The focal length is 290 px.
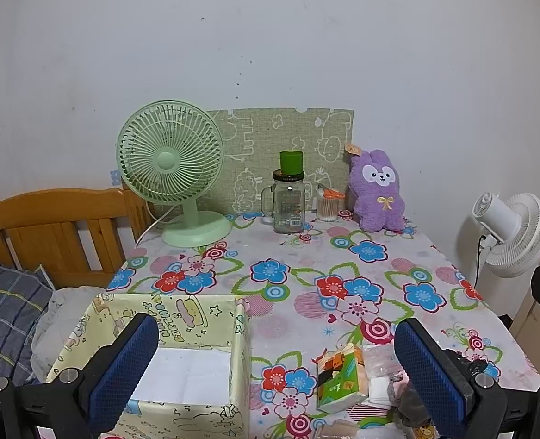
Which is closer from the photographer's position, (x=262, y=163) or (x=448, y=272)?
(x=448, y=272)

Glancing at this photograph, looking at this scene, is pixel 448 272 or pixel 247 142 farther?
pixel 247 142

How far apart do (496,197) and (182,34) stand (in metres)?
0.97

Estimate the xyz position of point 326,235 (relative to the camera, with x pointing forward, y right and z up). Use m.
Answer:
(0.652, 0.131, -0.038)

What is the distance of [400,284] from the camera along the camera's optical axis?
1.540ft

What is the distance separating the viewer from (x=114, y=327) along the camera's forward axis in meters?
0.32

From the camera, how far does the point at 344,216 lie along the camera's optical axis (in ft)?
2.48

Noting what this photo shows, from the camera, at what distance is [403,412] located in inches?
8.11

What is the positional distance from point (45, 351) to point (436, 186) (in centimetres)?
113.4

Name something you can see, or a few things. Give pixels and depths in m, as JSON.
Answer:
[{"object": "small container", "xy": [327, 205], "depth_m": 0.710}, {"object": "yellow cartoon fabric box", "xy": [198, 374], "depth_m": 0.307}, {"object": "tissue pack", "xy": [339, 379], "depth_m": 0.267}, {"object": "wooden headboard", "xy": [54, 230], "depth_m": 0.752}, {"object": "green desk fan", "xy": [175, 170], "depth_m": 0.511}]

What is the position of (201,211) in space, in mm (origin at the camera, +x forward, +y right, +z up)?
(751, -184, 21)

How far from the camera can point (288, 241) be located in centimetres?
63.6

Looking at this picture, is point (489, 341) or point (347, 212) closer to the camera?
point (489, 341)

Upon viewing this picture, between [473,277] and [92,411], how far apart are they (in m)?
1.11

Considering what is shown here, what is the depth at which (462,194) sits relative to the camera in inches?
31.17

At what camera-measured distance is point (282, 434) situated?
0.24 metres

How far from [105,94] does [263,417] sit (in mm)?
815

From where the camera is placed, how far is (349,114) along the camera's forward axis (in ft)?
2.29
